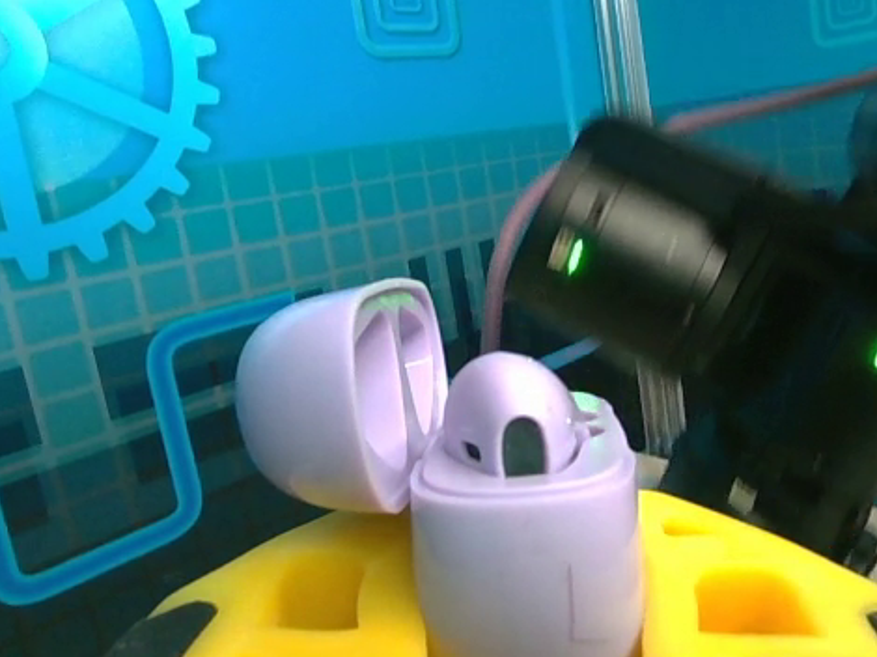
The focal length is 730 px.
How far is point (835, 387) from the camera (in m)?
0.187
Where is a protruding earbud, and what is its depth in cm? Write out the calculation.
Location: (512, 413)
Edges: (445, 415), (575, 415)
Size in the image = 575 - 445 = 130 px
Real size ≈ 1.1 cm
Distance from the camera = focal length * real size / size in the image = 730 * 1.1 / 130 = 6.2 cm
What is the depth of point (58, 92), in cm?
46.9
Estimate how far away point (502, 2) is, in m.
0.738
